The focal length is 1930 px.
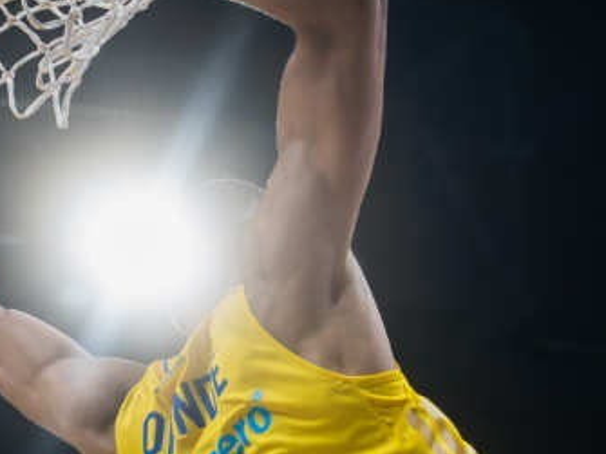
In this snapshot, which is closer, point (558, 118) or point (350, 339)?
point (350, 339)

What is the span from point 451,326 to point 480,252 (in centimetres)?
40

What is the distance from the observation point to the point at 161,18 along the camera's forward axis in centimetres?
824

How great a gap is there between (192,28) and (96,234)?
46.9 inches

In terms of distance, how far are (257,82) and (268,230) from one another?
5.99m

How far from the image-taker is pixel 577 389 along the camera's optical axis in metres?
9.29

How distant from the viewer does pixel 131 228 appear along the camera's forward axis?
8960mm

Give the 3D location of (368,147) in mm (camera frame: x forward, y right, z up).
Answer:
(2603, 87, 107)

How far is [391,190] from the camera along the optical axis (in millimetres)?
8995

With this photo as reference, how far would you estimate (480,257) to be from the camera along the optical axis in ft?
29.6

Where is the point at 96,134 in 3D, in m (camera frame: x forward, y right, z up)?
(9.17, -0.98, 0.44)

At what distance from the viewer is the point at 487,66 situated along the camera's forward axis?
28.4 feet

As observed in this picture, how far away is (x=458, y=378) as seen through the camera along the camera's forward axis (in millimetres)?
9243

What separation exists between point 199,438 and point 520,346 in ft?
21.4

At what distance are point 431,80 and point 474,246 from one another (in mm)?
828

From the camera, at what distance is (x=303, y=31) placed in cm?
259

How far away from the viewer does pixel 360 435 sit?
263 centimetres

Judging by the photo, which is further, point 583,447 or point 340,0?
point 583,447

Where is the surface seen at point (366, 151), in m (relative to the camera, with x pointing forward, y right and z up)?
(2.59, 0.08, 0.10)

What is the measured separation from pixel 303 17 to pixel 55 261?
6.58 meters
